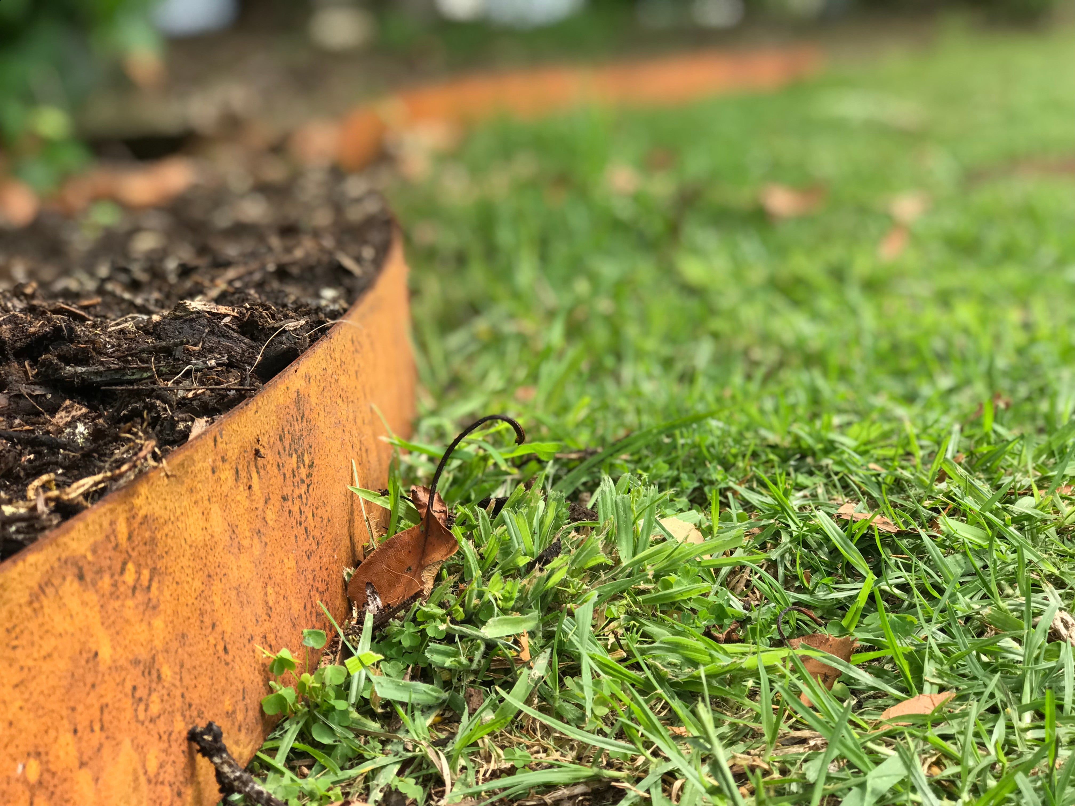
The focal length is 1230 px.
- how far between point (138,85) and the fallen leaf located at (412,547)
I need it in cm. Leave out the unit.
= 86.0
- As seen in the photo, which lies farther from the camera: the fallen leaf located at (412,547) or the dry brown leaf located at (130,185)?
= dry brown leaf
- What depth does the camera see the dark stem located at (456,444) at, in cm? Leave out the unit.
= 42.0
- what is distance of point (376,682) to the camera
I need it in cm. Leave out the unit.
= 38.1
